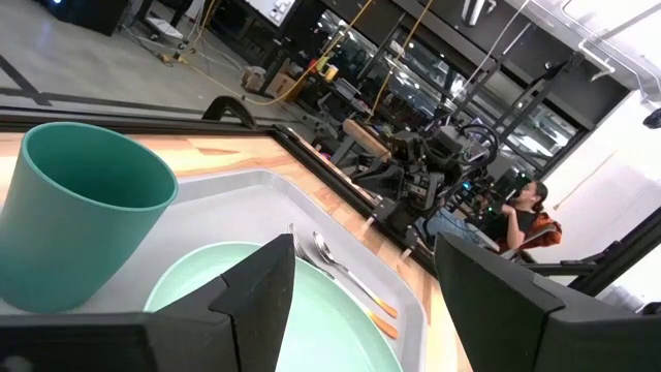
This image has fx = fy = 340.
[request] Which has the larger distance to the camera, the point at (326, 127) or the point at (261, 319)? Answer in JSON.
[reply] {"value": "point at (326, 127)"}
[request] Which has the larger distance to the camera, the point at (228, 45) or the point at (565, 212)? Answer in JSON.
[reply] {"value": "point at (228, 45)"}
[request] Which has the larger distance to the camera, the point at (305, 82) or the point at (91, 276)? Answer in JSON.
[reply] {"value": "point at (305, 82)"}
